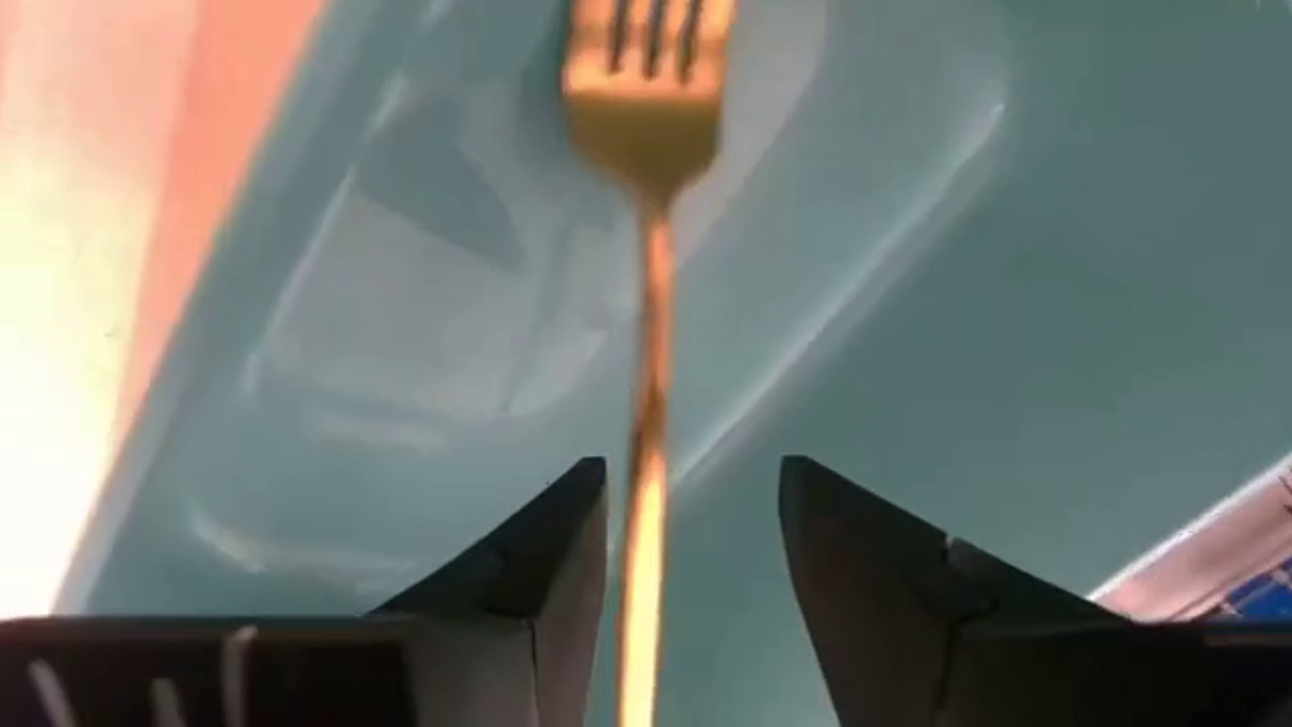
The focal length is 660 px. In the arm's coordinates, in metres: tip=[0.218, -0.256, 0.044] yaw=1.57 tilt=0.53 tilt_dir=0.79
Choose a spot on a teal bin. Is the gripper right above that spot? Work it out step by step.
Teal bin: pixel (970, 303)
Going straight down, the gripper lands at: (612, 328)
Error right in the image ≈ 0.069 m
Error up in the image ≈ 0.006 m
Image right, in the arm's axes = (cos(yaw), sin(yaw)) = (cos(1.57), sin(1.57)) = (0.001, 1.000)
Image up, in the arm's axes = (-sin(yaw), cos(yaw)) = (-1.000, 0.001)
Move = error right × image right + error up × image up = 0.069 × (0.001, 1.000) + 0.006 × (-1.000, 0.001) = (-0.006, 0.069) m
Goal = tip + move = (0.218, -0.256) + (-0.006, 0.069) = (0.212, -0.187) m
Length of the move = √((-0.006)² + 0.069²) = 0.069 m
Lined up (within 0.02 m)? 0.069 ≥ 0.02, so no
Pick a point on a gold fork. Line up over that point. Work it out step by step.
Gold fork: pixel (647, 243)
Going straight down, the gripper lands at: (612, 328)
Error right in the image ≈ 0.006 m
Error up in the image ≈ 0.021 m
Image right, in the arm's axes = (cos(yaw), sin(yaw)) = (cos(1.57), sin(1.57)) = (0.001, 1.000)
Image up, in the arm's axes = (-sin(yaw), cos(yaw)) = (-1.000, 0.001)
Move = error right × image right + error up × image up = 0.006 × (0.001, 1.000) + 0.021 × (-1.000, 0.001) = (-0.021, 0.006) m
Goal = tip + move = (0.218, -0.256) + (-0.021, 0.006) = (0.197, -0.250) m
Length of the move = √((-0.021)² + 0.006²) = 0.022 m
Lined up already (within 0.02 m)? 0.022 ≥ 0.02, so no
